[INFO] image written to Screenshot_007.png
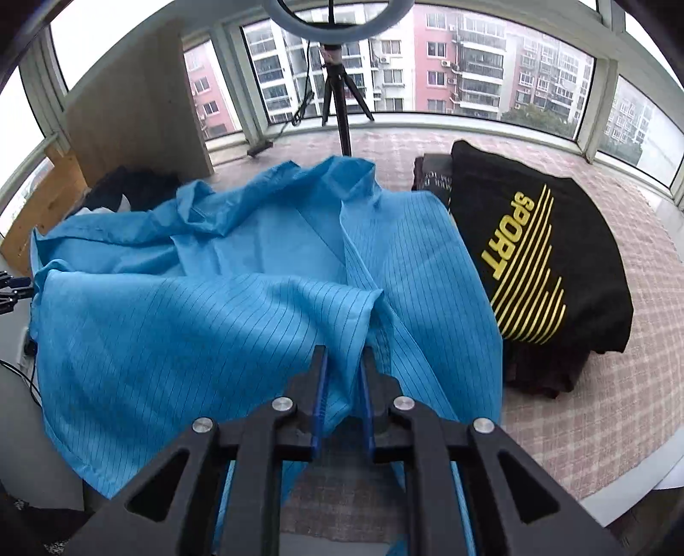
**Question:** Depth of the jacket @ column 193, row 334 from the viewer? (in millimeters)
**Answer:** 139 mm

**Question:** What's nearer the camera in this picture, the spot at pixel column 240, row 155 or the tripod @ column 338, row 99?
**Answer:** The tripod @ column 338, row 99

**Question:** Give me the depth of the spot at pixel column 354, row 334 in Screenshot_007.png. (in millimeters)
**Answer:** 119 mm

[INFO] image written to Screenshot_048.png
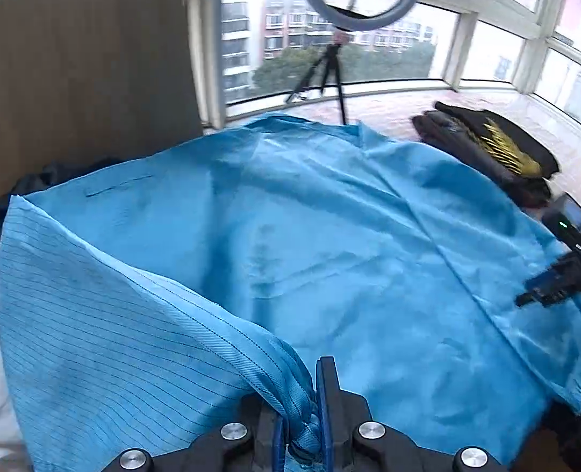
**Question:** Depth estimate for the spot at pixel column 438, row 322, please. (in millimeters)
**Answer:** 343 mm

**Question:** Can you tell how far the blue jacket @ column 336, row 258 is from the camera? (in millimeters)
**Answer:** 400 mm

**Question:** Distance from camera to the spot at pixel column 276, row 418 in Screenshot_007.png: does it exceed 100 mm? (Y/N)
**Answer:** N

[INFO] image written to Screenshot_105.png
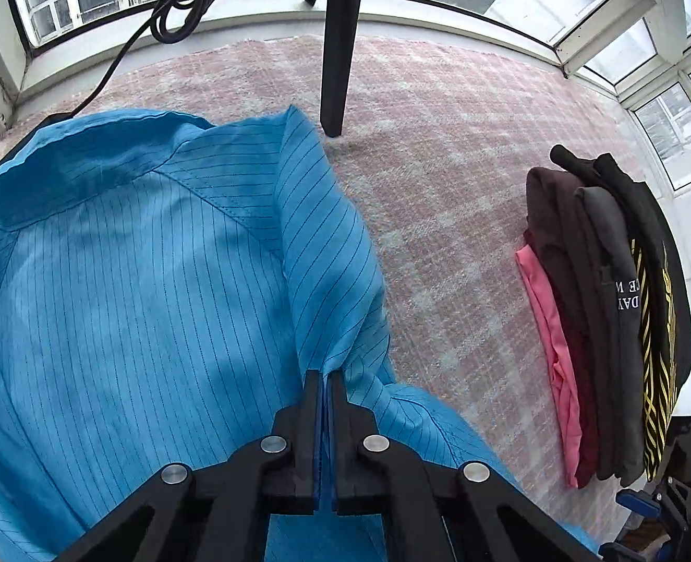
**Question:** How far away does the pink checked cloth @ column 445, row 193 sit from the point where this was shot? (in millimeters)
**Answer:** 217 mm

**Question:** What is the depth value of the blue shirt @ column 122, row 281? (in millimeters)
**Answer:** 131 mm

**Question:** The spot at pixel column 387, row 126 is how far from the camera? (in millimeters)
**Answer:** 219 mm

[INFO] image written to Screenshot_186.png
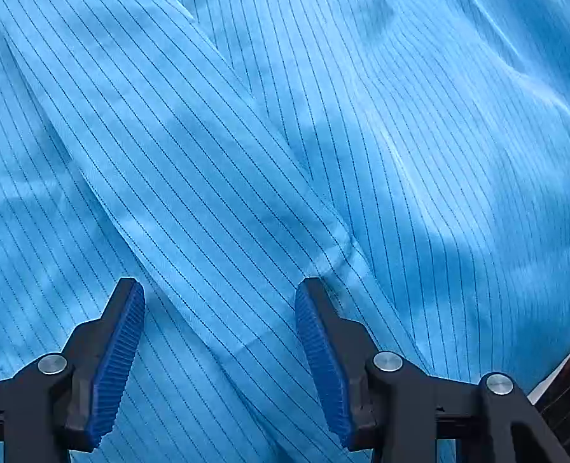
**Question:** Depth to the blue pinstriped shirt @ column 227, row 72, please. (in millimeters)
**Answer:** 124 mm

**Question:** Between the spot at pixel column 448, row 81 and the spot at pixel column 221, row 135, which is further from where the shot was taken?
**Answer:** The spot at pixel column 448, row 81

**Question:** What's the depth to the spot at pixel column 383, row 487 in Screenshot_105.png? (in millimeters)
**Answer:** 64 mm

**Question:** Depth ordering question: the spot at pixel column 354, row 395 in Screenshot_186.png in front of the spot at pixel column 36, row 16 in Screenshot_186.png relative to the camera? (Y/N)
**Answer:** Y

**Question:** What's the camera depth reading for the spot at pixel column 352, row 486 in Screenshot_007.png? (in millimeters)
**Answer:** 192 mm

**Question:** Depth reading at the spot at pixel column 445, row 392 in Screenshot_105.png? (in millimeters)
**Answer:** 176 mm

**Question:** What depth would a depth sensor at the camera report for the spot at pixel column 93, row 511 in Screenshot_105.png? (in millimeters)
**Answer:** 87 mm

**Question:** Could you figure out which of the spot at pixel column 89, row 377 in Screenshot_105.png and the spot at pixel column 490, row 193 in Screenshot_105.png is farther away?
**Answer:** The spot at pixel column 490, row 193 in Screenshot_105.png

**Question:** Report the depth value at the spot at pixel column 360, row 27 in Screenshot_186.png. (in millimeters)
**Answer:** 159 mm

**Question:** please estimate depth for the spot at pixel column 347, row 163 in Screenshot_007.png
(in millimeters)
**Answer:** 307 mm

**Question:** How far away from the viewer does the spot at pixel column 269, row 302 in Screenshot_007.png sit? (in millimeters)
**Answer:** 152 mm

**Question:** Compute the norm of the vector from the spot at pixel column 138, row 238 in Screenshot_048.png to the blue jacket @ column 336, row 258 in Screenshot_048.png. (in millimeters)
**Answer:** 249 mm

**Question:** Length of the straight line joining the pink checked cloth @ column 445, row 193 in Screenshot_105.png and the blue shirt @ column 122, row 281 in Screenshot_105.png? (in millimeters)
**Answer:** 210 mm

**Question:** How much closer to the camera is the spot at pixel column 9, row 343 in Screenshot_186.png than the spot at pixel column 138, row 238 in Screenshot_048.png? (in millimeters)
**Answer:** 278 mm

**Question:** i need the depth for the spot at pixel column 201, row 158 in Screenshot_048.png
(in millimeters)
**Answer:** 509 mm

